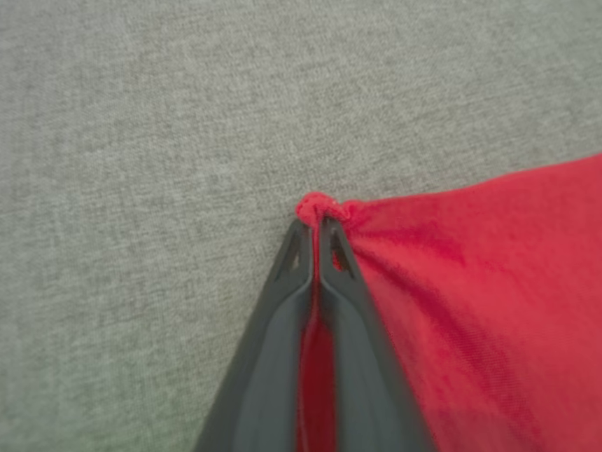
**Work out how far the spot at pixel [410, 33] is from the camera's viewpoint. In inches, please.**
Around 4.3 inches.

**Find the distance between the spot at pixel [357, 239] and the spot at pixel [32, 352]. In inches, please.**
Around 3.3 inches.

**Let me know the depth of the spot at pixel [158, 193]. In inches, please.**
Around 3.6 inches.

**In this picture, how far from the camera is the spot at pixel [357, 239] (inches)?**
Around 3.6 inches.

